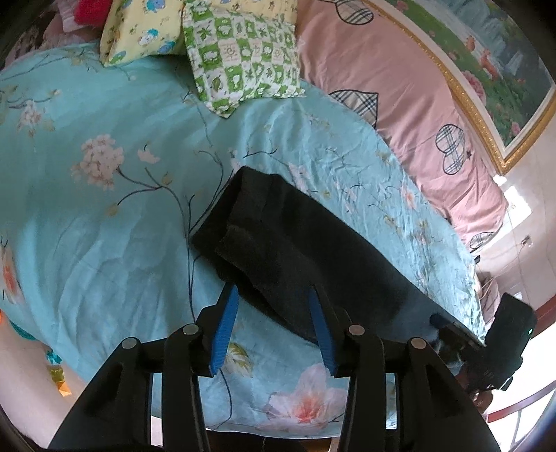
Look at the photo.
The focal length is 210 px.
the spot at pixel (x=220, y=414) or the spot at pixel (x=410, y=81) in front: The spot at pixel (x=220, y=414).
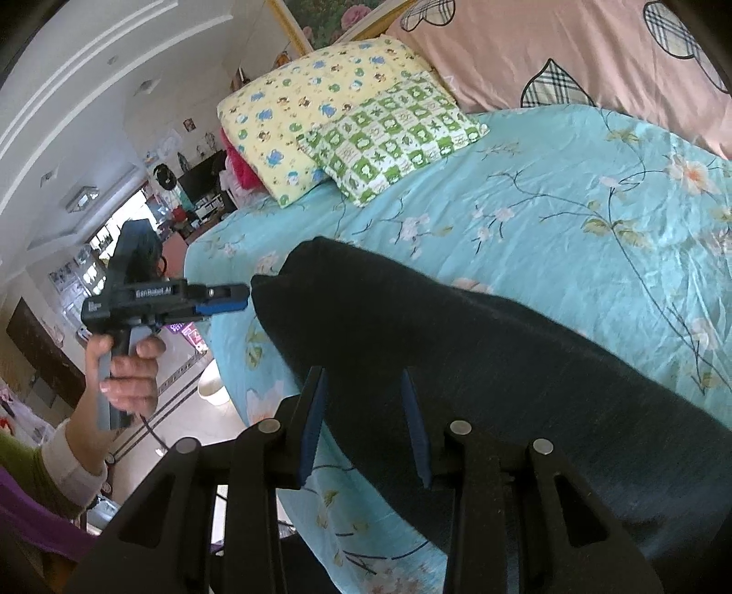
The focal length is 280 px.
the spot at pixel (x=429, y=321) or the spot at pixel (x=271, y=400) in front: The spot at pixel (x=429, y=321).
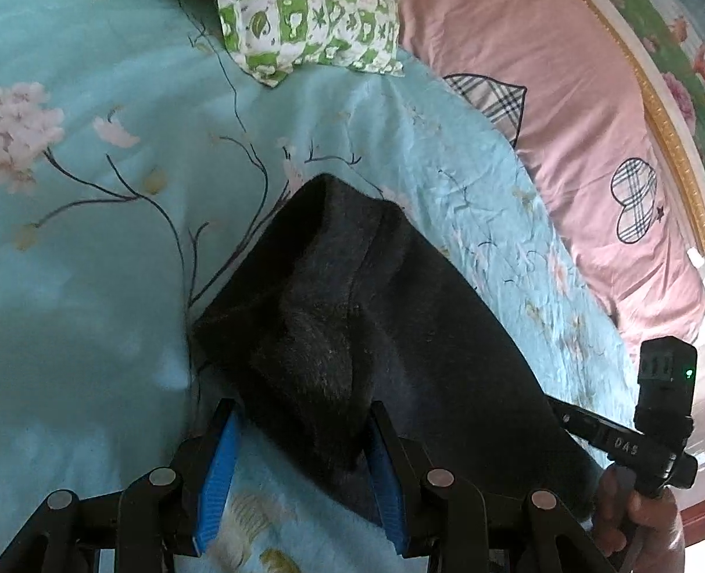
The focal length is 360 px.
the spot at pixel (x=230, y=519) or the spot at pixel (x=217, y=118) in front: The spot at pixel (x=230, y=519).
